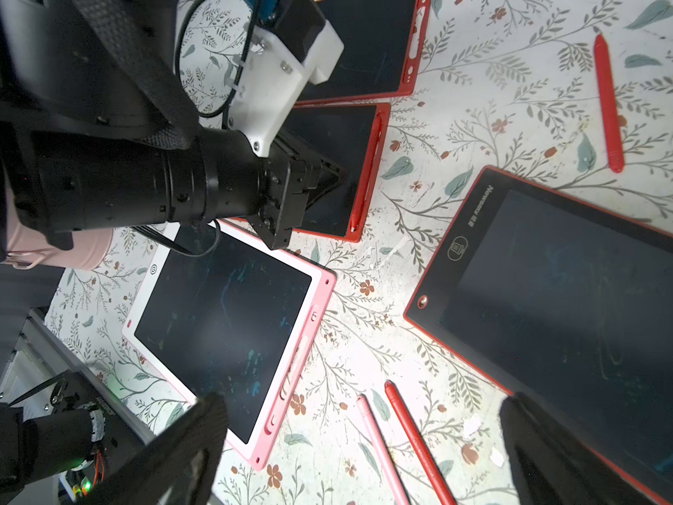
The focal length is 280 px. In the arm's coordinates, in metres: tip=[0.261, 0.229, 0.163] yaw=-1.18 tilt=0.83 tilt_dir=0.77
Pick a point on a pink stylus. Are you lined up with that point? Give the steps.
Pink stylus: at (388, 469)
Going straight down, the gripper lands at: (441, 369)
Gap right in the image ≈ -0.046 m
Gap up in the image ≈ -0.071 m
Image right, in the arm's axes = (cos(yaw), sin(yaw)) = (cos(-1.18), sin(-1.18)) = (0.381, -0.925)
Image up, in the arm's axes = (-sin(yaw), cos(yaw)) = (0.925, 0.381)
Move = gap right × image right + gap up × image up = -0.046 × (0.381, -0.925) + (-0.071) × (0.925, 0.381) = (-0.083, 0.015) m
New position = tip + move = (0.261, 0.229) + (-0.083, 0.015) = (0.178, 0.244) m
Distance to move = √((-0.083)² + 0.015²) = 0.084 m
Lined up (within 0.02 m)? 0.084 ≥ 0.02, so no
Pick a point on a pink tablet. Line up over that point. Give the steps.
Pink tablet: at (222, 323)
Going straight down, the gripper lands at: (441, 369)
Gap right in the image ≈ -0.238 m
Gap up in the image ≈ 0.036 m
Image right, in the arm's axes = (cos(yaw), sin(yaw)) = (cos(-1.18), sin(-1.18)) = (0.381, -0.925)
Image up, in the arm's axes = (-sin(yaw), cos(yaw)) = (0.925, 0.381)
Move = gap right × image right + gap up × image up = -0.238 × (0.381, -0.925) + 0.036 × (0.925, 0.381) = (-0.057, 0.234) m
New position = tip + move = (0.261, 0.229) + (-0.057, 0.234) = (0.204, 0.463) m
Distance to move = √((-0.057)² + 0.234²) = 0.241 m
Already lined up (within 0.02 m)? 0.241 ≥ 0.02, so no
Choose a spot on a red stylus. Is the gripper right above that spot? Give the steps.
Red stylus: at (601, 48)
Going straight down, the gripper lands at: (441, 369)
Gap right in the image ≈ 0.147 m
Gap up in the image ≈ 0.235 m
Image right, in the arm's axes = (cos(yaw), sin(yaw)) = (cos(-1.18), sin(-1.18)) = (0.381, -0.925)
Image up, in the arm's axes = (-sin(yaw), cos(yaw)) = (0.925, 0.381)
Move = gap right × image right + gap up × image up = 0.147 × (0.381, -0.925) + 0.235 × (0.925, 0.381) = (0.273, -0.046) m
New position = tip + move = (0.261, 0.229) + (0.273, -0.046) = (0.534, 0.183) m
Distance to move = √(0.273² + (-0.046)²) = 0.277 m
Lined up (within 0.02 m)? 0.277 ≥ 0.02, so no
